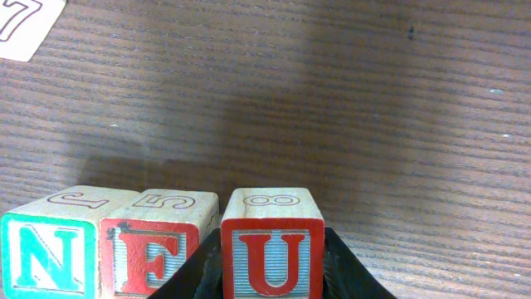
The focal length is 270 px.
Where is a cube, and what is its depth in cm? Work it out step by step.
Position in the image: (271, 223)
Endpoints: (221, 243), (323, 243)
Span in pixels = 323 - 221 = 102 px
Physical span ~ 2.9 cm
Depth = focal length * physical span / span in pixels = 270 * 2.9 / 102 = 7.7 cm
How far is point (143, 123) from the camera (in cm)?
10.5
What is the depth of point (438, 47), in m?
0.098
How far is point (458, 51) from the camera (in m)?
0.098
